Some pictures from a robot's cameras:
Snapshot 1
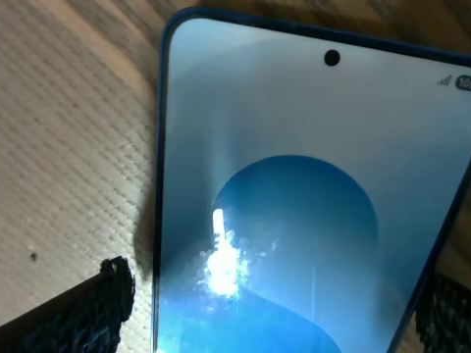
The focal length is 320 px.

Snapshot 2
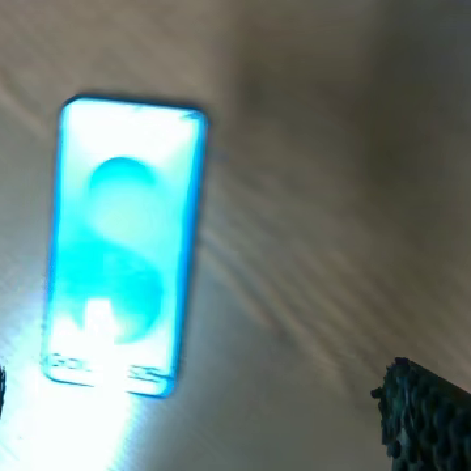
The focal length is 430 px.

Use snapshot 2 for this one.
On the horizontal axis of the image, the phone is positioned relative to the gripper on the left.
